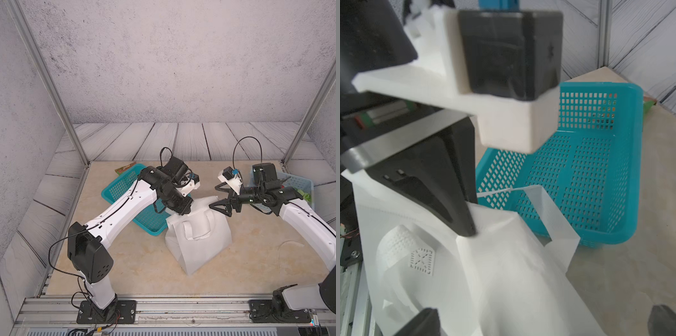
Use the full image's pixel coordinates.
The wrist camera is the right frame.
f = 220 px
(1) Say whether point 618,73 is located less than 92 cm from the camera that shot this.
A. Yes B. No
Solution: A. Yes
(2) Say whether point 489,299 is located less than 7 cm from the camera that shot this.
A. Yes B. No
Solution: B. No
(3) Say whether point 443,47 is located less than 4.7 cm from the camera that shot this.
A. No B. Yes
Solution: A. No
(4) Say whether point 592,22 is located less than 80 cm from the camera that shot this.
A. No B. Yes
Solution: B. Yes
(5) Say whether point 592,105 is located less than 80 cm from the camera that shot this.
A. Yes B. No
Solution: A. Yes
